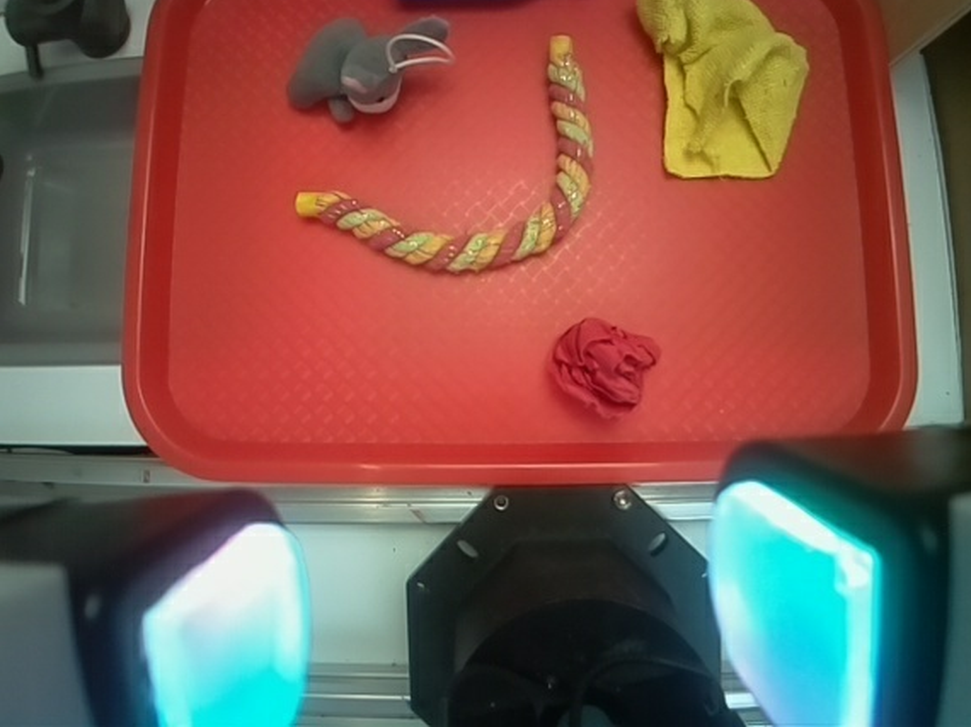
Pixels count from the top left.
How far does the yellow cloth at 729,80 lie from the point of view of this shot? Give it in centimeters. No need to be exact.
The camera is separated from the yellow cloth at 729,80 by 27 centimeters.
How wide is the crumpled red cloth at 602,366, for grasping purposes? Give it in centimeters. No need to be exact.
The width across the crumpled red cloth at 602,366 works out to 5 centimeters.
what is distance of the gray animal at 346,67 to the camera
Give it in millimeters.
Relative to the camera, the gray animal at 346,67 sits at a depth of 254 millimeters.
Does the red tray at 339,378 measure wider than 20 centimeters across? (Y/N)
Y.
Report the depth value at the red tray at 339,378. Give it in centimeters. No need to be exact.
The camera sees the red tray at 339,378 at a depth of 28 centimeters.
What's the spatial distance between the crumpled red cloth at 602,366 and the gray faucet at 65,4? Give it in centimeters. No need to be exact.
The distance of the crumpled red cloth at 602,366 from the gray faucet at 65,4 is about 35 centimeters.
